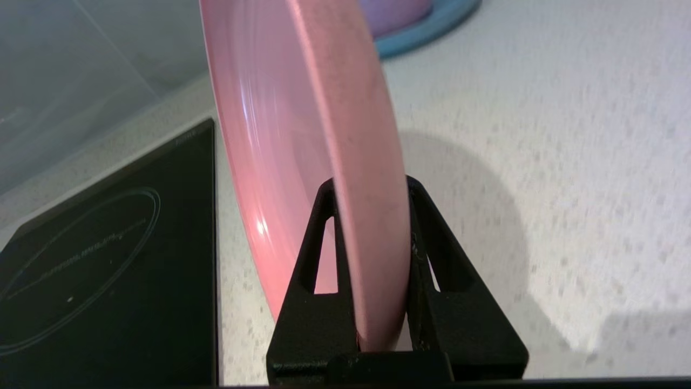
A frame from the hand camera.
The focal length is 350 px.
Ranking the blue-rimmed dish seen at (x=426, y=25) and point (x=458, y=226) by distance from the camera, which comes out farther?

the blue-rimmed dish seen at (x=426, y=25)

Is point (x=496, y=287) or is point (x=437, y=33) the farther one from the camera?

point (x=437, y=33)

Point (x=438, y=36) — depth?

approximately 36.3 centimetres

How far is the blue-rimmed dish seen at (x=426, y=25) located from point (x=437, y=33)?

approximately 1.4 centimetres

